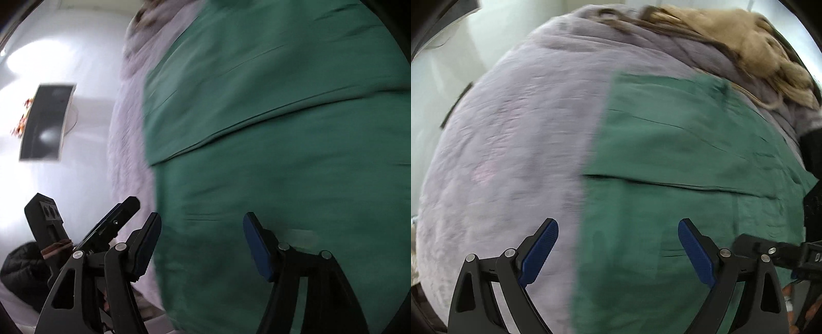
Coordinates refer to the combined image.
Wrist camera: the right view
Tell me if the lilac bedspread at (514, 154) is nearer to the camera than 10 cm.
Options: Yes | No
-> No
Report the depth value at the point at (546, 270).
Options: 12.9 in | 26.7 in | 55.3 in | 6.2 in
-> 6.2 in
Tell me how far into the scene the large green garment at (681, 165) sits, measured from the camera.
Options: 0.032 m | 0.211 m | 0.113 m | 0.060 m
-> 0.211 m
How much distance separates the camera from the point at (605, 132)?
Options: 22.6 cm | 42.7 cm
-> 22.6 cm
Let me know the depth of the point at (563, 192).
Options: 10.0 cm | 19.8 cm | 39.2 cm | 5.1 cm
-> 19.8 cm
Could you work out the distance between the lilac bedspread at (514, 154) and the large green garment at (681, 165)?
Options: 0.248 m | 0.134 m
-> 0.248 m
